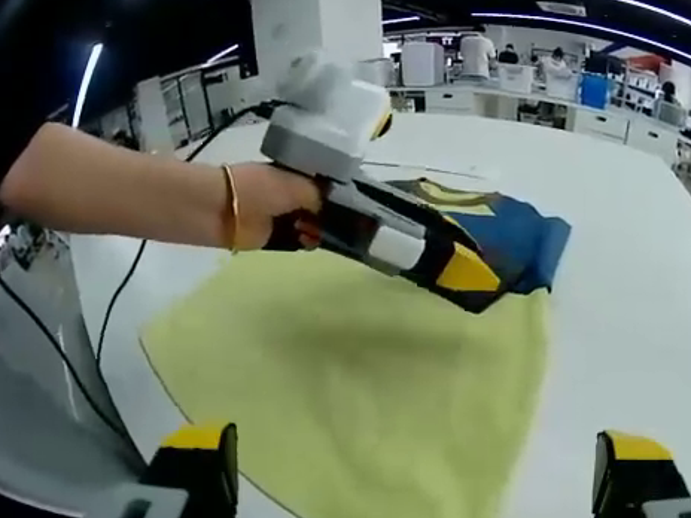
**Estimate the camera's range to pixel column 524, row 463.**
About 13.2 cm

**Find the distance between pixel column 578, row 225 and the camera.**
About 32.2 cm

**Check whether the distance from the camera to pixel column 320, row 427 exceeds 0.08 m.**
Yes

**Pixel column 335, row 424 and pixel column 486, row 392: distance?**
About 10.3 cm

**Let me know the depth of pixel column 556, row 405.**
About 15.5 cm

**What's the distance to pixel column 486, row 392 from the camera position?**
About 17.8 cm

